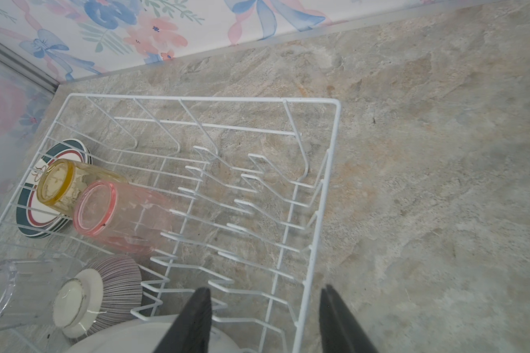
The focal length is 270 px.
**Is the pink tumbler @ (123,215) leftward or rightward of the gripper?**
That's left.

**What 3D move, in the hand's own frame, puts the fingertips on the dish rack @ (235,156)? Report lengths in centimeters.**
Move the gripper 4.1 centimeters left, 10.8 centimeters down and 30.3 centimeters forward.

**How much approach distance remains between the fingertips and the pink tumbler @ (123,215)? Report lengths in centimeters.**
20.0 centimeters from the fingertips.

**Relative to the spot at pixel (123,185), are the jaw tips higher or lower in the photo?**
The jaw tips are lower in the photo.

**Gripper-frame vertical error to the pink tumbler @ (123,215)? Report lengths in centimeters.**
Move 12.7 centimeters down.

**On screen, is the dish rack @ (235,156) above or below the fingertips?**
In the photo, the dish rack @ (235,156) is above the fingertips.

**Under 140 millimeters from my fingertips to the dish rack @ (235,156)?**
nope

